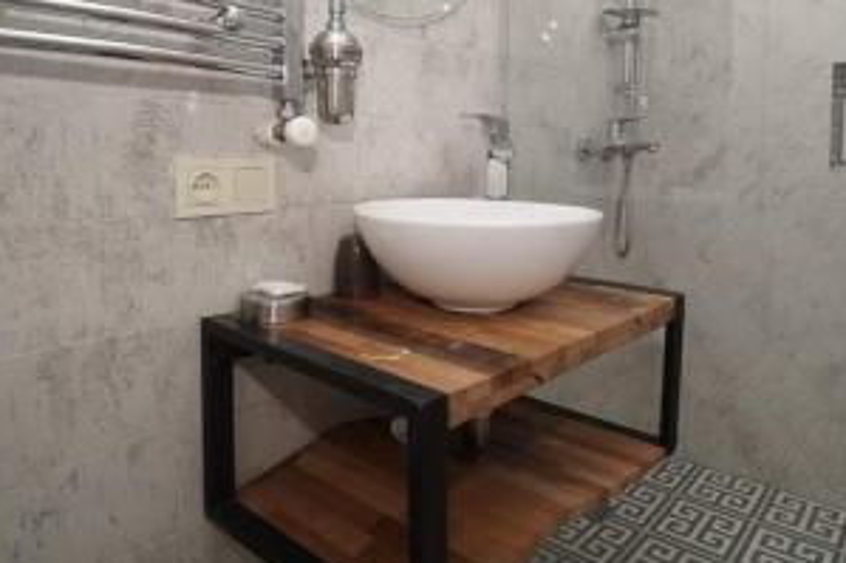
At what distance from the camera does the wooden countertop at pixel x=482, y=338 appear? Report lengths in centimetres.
94.5 cm
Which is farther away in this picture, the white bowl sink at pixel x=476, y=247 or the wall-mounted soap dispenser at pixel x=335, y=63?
The wall-mounted soap dispenser
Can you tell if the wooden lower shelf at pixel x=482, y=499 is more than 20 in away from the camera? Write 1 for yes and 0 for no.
1
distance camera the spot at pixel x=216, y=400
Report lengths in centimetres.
98.9 cm
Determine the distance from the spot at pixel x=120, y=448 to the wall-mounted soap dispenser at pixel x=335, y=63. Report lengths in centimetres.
63.0 cm
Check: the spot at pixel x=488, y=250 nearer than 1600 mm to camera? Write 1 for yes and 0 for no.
1
